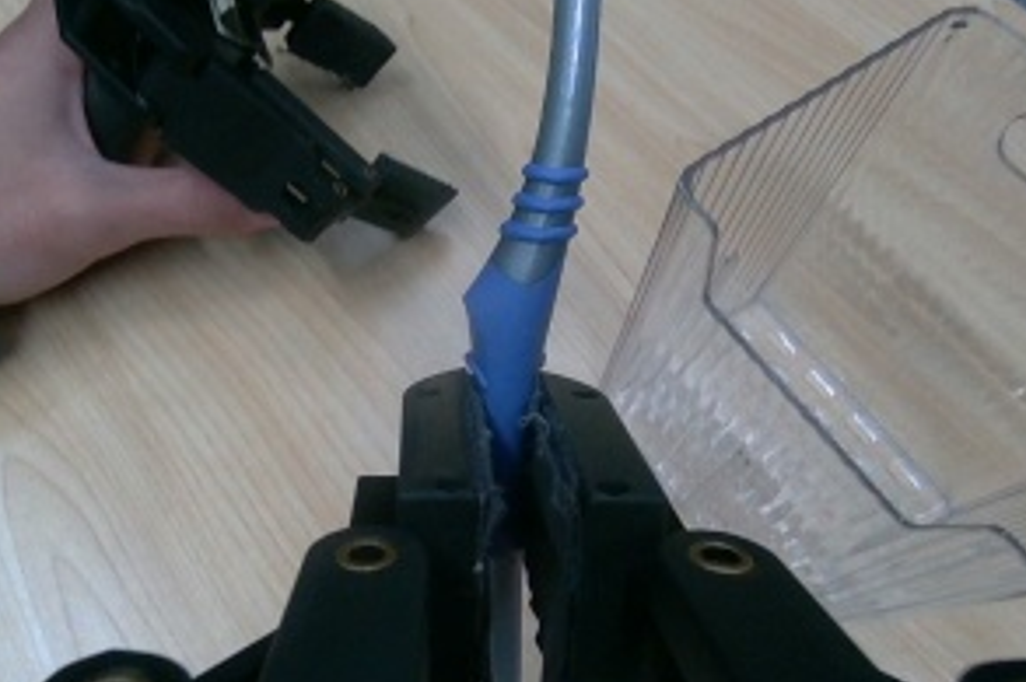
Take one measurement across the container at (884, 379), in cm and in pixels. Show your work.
Actual span ≈ 13.3 cm
Edge pixels: (884, 50), (884, 610)
Span in the image = 610 − 50 = 560 px
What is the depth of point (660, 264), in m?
0.19
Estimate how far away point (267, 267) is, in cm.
28.1
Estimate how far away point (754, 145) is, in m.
0.17
